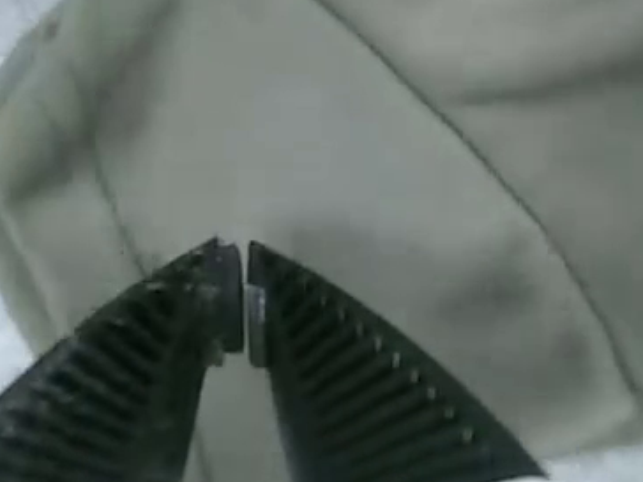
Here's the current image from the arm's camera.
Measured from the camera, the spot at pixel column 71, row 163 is 5.4 inches away.
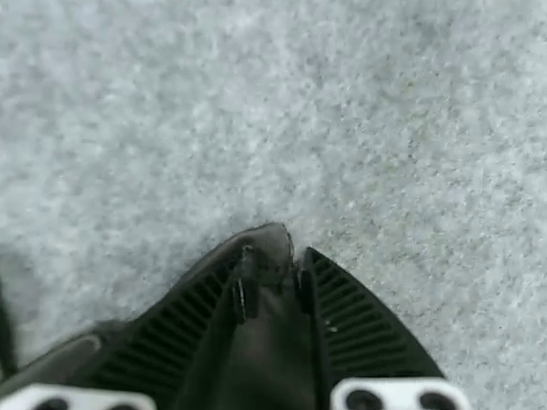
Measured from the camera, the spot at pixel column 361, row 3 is 4.5 inches away.
